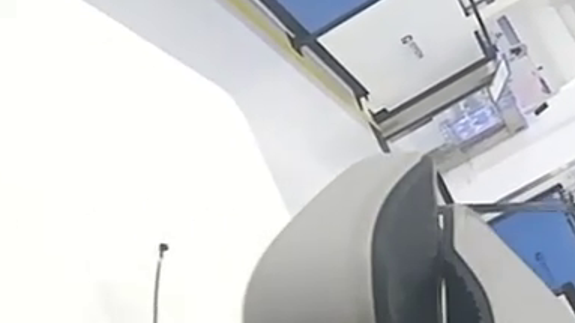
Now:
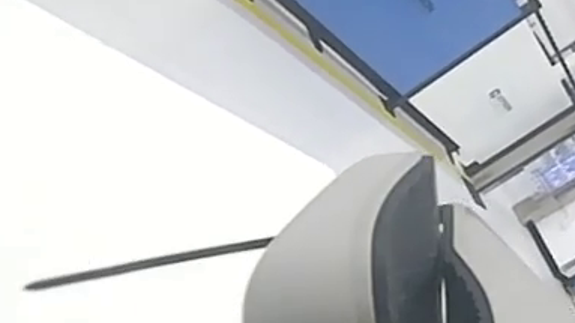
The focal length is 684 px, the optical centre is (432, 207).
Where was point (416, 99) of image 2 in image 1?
[325, 39]
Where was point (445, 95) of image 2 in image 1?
[355, 37]
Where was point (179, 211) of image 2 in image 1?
[35, 118]
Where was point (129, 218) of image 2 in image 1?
out of view
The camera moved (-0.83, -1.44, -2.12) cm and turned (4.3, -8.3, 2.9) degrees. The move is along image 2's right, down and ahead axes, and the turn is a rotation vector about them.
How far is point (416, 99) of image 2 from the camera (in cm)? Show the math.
In image 1: (325, 39)
Lens distortion: small
Without the rotation = (325, 39) rotated by (-4.3, 8.3, -2.9) degrees = (419, 97)
Shift in x = 419 − 416 = 3 px, too small to triangulate
Depth ≈ 369.2 cm
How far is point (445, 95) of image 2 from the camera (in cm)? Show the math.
In image 1: (355, 37)
Lens distortion: small
Without the rotation = (355, 37) rotated by (-4.3, 8.3, -2.9) degrees = (448, 93)
Shift in x = 448 − 445 = 3 px, too small to triangulate
Depth ≈ 373.1 cm
